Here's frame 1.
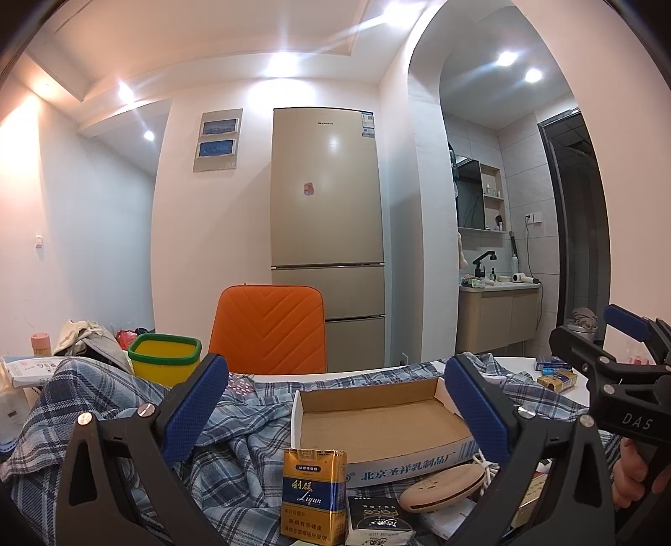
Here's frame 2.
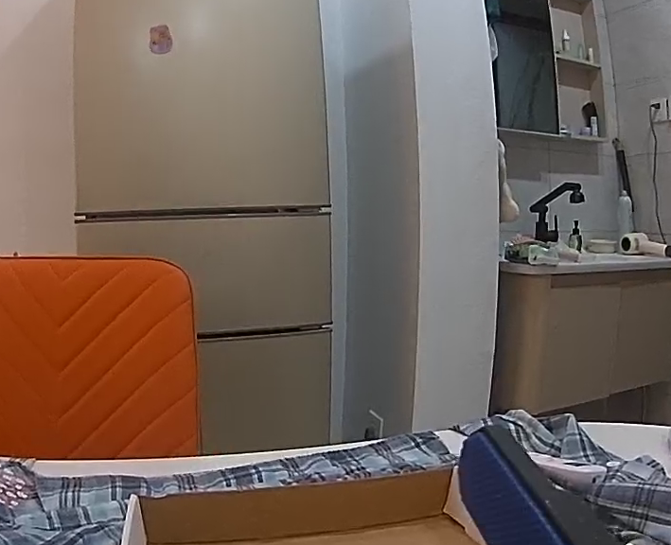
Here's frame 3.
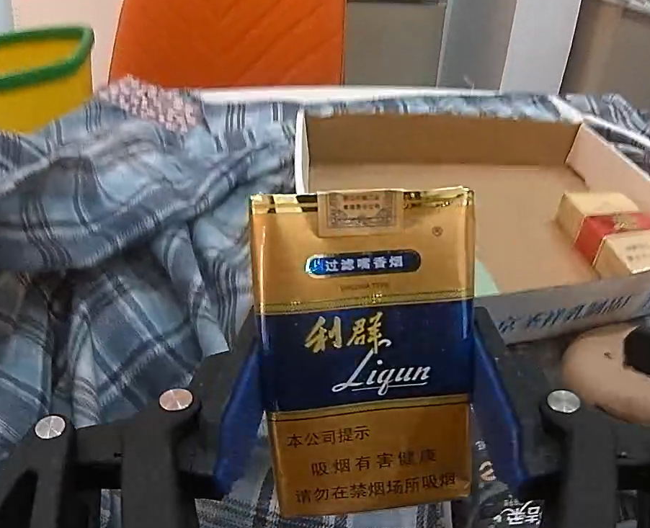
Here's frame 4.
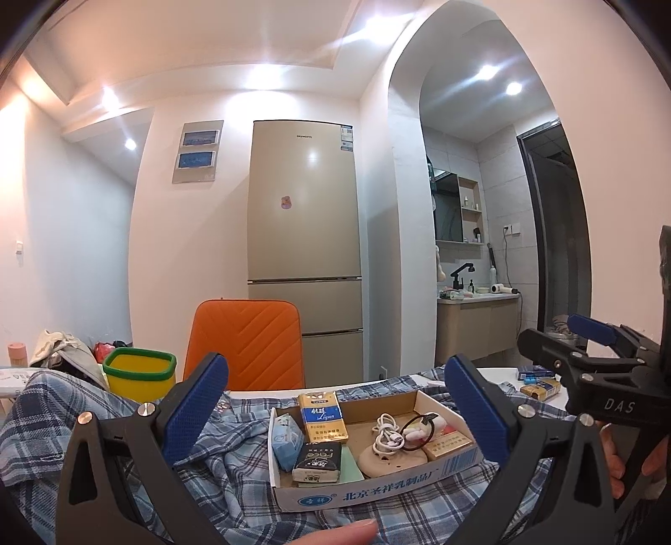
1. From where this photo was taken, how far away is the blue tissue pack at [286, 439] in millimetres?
It's 249 millimetres away.
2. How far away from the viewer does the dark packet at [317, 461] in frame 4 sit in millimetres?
It's 223 millimetres away.
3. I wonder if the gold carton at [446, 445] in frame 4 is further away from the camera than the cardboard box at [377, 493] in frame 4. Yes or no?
yes
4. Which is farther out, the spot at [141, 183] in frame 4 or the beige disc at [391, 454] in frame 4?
I think the spot at [141, 183] in frame 4.
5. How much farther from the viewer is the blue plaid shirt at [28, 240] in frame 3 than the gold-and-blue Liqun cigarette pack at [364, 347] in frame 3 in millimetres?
by 46 millimetres
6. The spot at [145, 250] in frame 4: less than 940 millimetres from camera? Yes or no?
no
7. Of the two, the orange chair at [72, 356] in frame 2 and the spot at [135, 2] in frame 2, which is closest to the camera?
Going with the orange chair at [72, 356] in frame 2.
